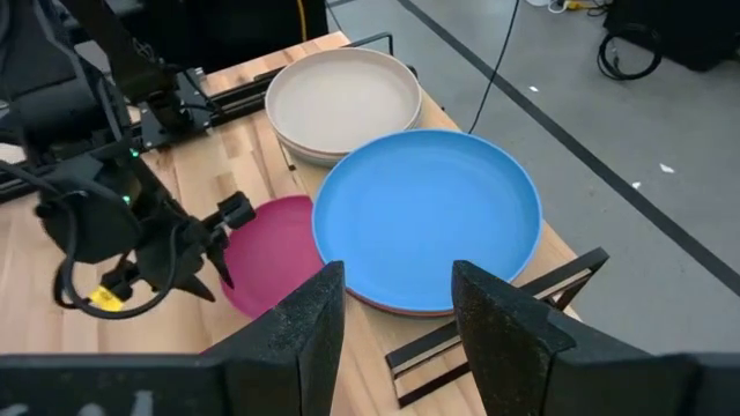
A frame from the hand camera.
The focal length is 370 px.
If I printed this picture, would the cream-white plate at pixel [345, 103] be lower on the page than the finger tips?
nope

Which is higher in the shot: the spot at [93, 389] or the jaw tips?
the jaw tips

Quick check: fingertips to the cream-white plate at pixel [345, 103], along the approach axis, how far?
42.7 centimetres

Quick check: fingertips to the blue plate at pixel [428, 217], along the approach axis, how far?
23.7 centimetres

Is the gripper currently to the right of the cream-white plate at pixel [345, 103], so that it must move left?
yep

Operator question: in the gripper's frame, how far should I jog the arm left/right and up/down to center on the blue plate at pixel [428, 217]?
4.8 centimetres to the right and 7.9 centimetres down

